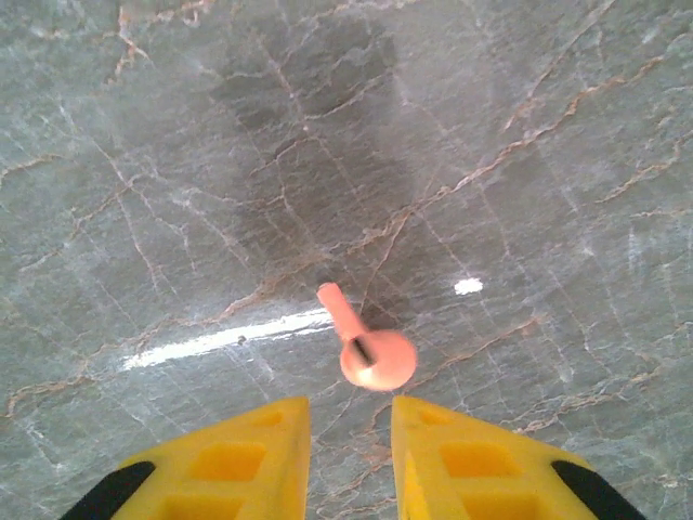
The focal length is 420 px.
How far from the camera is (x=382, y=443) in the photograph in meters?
0.14

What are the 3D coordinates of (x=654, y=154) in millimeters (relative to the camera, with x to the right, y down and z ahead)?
(77, -26, 106)

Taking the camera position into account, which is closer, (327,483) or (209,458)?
(209,458)

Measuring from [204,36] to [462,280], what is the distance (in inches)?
3.43

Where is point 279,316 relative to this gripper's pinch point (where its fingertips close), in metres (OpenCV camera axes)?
(-0.020, -0.018, 0.025)

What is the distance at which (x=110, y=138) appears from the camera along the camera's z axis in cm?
9.9

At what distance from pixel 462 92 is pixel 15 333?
5.32 inches

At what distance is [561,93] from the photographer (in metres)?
0.10

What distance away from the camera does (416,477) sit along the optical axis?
0.06m

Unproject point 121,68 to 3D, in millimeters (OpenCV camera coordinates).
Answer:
(-51, -42, 93)

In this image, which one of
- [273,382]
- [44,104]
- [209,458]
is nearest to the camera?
[209,458]

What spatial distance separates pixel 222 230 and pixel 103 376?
60mm

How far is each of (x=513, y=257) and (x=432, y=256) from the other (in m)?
0.02

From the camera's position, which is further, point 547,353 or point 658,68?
point 547,353

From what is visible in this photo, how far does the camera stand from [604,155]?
0.347 feet

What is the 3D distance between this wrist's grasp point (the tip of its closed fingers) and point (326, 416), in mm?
43

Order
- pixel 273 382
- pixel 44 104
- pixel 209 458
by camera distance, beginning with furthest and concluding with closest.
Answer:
1. pixel 273 382
2. pixel 44 104
3. pixel 209 458

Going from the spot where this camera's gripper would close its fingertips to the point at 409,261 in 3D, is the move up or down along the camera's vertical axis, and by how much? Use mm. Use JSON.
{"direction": "up", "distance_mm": 34}

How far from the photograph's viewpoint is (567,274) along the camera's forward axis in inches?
4.65

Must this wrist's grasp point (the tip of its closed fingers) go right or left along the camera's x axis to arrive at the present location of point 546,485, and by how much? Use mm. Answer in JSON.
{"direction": "right", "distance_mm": 26}

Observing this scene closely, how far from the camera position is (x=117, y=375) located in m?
0.12

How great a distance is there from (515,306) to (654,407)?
6.6 centimetres

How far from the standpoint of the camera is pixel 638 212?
4.41 inches

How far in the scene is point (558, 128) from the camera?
0.336ft

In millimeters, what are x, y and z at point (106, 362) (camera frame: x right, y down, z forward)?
(-71, 31, 122)

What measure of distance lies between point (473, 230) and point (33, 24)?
0.11 meters
